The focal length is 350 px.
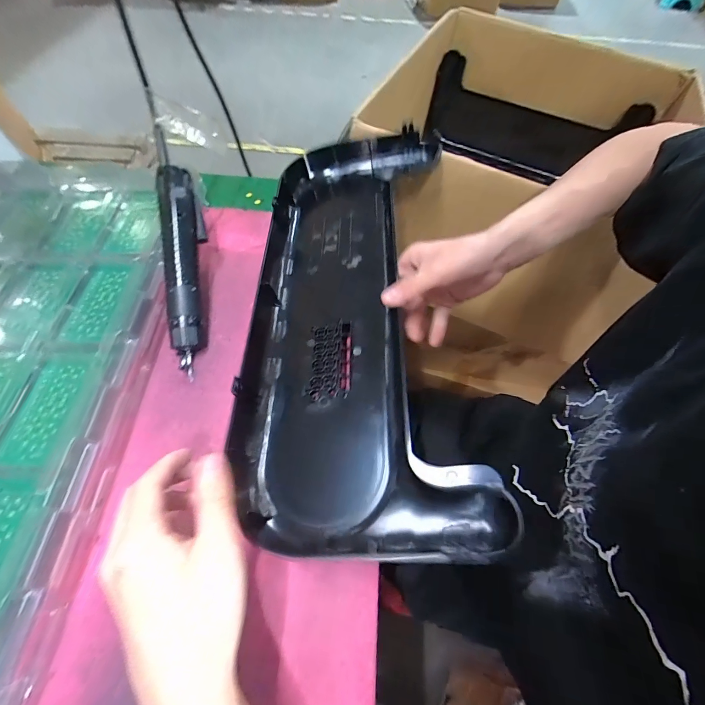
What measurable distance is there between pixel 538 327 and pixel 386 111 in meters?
0.768

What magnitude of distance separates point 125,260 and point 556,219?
0.451 m

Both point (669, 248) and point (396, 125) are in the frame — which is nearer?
point (669, 248)

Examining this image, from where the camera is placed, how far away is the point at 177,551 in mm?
194

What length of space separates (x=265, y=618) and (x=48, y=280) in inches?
15.36

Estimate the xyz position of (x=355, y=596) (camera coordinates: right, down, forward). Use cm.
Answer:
(0.3, 18.7, 27.0)

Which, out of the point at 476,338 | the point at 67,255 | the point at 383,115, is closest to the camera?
the point at 67,255

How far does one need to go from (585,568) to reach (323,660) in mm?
205

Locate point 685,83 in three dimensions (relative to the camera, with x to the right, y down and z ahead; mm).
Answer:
(651, -525, 686)

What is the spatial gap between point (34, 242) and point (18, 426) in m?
0.234

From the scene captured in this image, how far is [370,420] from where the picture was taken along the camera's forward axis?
0.307 metres

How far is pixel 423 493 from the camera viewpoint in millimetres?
254

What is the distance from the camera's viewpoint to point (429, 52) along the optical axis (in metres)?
0.795

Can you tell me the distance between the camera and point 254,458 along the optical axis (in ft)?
0.997

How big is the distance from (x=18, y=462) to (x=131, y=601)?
0.191 m

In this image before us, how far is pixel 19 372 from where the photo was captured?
0.325 metres

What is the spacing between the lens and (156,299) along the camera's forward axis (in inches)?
14.57

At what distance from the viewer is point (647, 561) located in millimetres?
221

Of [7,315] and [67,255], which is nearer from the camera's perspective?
[7,315]

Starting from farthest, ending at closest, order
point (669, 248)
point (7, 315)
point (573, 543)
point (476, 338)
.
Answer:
point (476, 338) > point (7, 315) > point (669, 248) > point (573, 543)

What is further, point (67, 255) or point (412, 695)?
point (412, 695)

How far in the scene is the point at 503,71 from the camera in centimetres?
79.4

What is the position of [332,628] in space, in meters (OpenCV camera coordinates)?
(-0.015, 0.203, 0.259)
